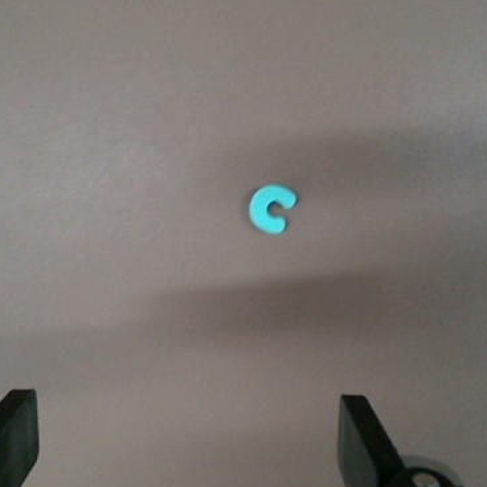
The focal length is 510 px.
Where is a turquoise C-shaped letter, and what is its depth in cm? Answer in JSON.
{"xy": [270, 209], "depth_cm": 27.1}
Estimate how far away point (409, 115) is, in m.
0.265
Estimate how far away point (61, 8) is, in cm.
26.3
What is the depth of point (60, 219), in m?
0.275
